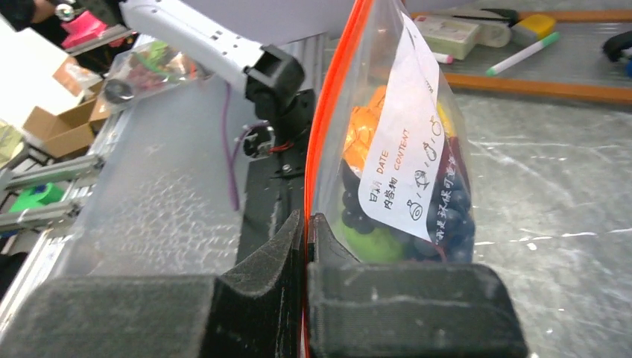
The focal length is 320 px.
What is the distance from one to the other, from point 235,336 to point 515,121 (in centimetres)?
51.0

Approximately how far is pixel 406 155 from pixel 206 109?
0.63m

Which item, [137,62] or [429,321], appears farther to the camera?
[137,62]

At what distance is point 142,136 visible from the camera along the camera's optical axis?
2.391 ft

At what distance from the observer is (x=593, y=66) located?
444 millimetres

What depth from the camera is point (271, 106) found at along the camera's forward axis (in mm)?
466

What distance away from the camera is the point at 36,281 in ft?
1.87

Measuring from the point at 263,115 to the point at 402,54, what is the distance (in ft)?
1.12

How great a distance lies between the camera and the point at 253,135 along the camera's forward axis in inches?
23.57

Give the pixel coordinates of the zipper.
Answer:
(328, 112)

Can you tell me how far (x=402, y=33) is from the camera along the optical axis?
190 millimetres

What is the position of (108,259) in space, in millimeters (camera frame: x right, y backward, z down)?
(-362, -543, 138)

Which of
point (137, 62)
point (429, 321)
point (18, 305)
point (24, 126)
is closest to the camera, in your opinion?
point (429, 321)

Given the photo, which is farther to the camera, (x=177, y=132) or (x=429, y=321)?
(x=177, y=132)

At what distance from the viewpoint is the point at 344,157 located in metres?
0.16

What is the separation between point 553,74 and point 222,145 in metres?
0.55

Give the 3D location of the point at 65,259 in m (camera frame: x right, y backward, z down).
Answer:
(-0.462, -0.578, 0.147)

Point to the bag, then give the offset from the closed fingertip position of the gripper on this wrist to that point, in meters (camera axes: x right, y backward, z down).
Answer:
(402, 149), offset (0.050, -0.027, -0.034)

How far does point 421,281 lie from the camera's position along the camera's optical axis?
3.3cm
